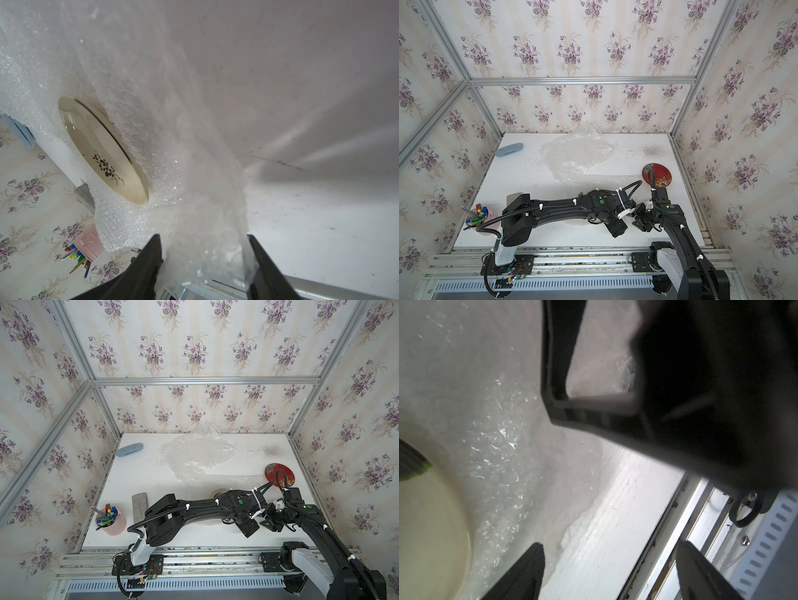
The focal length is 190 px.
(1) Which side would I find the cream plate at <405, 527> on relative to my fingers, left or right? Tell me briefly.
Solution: To center on the cream plate at <405, 527>, the arm must translate left.
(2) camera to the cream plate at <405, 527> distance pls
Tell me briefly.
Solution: The camera sees the cream plate at <405, 527> at a depth of 12.8 cm.
